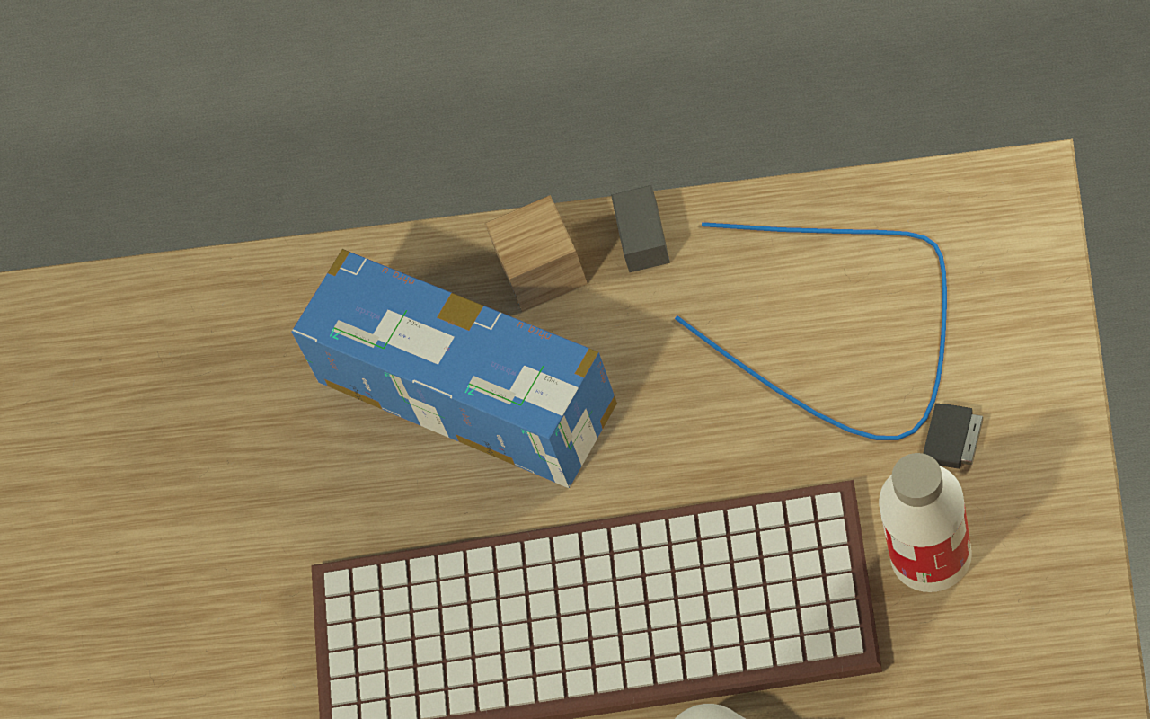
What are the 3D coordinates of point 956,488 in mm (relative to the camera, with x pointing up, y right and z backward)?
(-79, 233, -1921)

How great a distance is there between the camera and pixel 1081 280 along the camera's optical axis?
2071 mm

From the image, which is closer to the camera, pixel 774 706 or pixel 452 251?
pixel 774 706

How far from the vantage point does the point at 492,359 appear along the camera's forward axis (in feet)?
6.671

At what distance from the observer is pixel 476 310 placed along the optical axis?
6.732ft

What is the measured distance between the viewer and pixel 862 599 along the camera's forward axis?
1.978 meters

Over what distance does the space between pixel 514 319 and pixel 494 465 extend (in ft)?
0.342

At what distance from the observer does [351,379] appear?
2094mm

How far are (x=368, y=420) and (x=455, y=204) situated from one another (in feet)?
3.152

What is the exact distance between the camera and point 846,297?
6.875 ft

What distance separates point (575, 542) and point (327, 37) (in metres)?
1.254

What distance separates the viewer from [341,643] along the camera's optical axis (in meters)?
2.023

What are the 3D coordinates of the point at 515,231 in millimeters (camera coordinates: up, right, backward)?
(86, -40, -2107)

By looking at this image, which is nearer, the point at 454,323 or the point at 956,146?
the point at 454,323

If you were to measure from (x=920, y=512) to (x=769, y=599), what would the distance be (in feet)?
0.433

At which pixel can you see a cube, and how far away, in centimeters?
(536, 252), 209.6 centimeters

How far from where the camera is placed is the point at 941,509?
190.8 centimetres

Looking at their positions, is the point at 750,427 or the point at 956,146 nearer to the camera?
the point at 750,427
